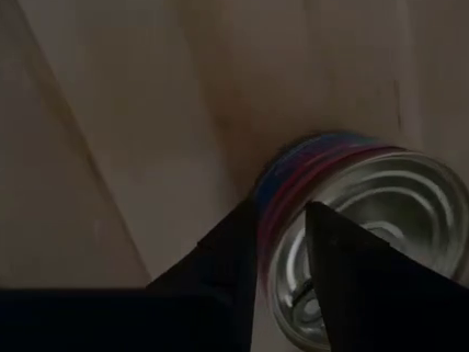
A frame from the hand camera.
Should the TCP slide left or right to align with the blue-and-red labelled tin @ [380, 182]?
right

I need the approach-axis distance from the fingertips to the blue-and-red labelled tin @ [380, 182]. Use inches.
1.0

